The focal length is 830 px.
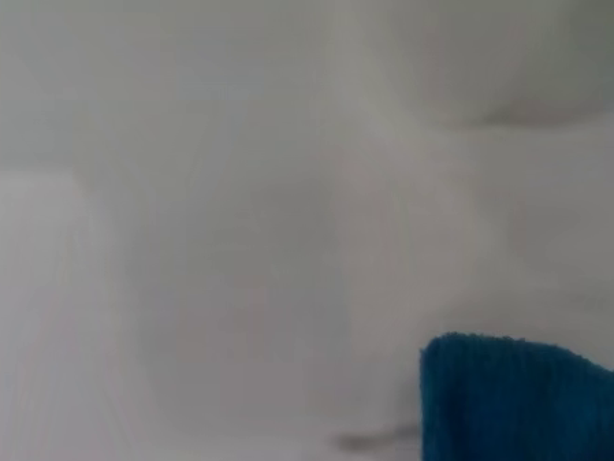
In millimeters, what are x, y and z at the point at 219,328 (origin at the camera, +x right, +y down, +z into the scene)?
(-25, 28, 240)

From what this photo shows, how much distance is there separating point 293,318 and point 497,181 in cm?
7.1

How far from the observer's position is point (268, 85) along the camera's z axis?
25.4cm

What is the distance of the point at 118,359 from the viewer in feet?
0.79

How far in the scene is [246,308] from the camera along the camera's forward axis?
24.0cm

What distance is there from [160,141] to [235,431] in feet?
0.29

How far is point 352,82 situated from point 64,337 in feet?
0.37

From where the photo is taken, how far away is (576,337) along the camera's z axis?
227mm

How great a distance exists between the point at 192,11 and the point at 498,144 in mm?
103

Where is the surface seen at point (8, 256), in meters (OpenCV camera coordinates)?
(-0.088, 0.008, 0.253)

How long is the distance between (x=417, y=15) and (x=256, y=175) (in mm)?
69

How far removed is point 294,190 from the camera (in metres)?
0.25

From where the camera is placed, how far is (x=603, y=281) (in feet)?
0.74

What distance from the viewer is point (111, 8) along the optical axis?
0.27 metres

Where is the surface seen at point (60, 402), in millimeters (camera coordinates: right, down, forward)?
(-70, 49, 240)

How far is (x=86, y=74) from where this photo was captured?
264 mm

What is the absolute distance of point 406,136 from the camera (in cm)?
24.3

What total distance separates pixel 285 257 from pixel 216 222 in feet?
0.08
